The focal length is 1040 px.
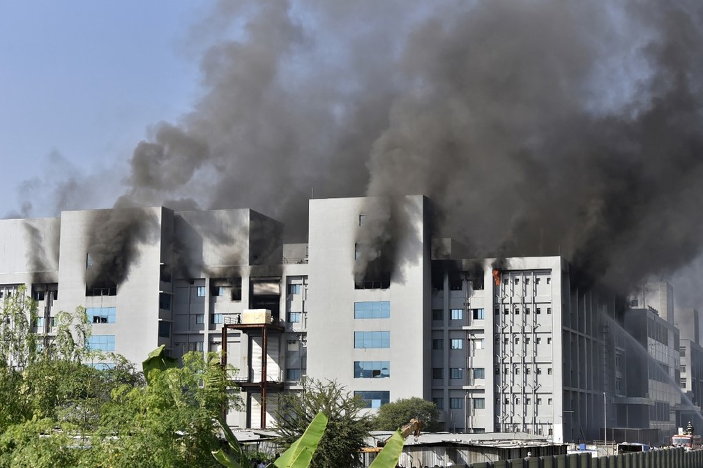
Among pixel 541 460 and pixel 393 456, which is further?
pixel 541 460

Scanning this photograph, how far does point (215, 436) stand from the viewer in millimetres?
19000

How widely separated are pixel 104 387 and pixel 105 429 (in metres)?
6.06

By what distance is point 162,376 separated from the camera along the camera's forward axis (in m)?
18.4

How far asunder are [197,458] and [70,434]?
2.46 m

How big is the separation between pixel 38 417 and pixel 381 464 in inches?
351

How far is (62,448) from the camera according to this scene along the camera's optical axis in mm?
18625

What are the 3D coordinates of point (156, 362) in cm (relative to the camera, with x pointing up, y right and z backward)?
(-244, -370, -1970)

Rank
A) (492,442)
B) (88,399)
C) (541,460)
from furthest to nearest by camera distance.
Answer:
(492,442) → (541,460) → (88,399)

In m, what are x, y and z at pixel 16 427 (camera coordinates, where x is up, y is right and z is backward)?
(-3.61, -6.26, -19.39)

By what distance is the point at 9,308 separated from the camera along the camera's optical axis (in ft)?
85.8

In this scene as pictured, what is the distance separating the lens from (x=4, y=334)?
26500 millimetres

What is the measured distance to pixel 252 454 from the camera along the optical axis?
21422mm

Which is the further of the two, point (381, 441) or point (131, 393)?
point (381, 441)

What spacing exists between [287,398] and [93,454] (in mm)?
34799

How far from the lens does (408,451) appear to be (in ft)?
184

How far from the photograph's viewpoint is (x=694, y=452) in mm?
60094

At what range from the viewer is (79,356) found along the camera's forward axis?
25.5m

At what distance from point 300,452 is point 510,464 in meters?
16.7

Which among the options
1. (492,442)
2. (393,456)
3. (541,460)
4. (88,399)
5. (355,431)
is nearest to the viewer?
(393,456)

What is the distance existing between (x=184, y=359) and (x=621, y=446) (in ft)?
205

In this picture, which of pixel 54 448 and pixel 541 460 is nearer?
pixel 54 448

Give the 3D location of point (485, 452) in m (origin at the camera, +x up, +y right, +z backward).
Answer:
(-11.86, 7.26, -56.41)
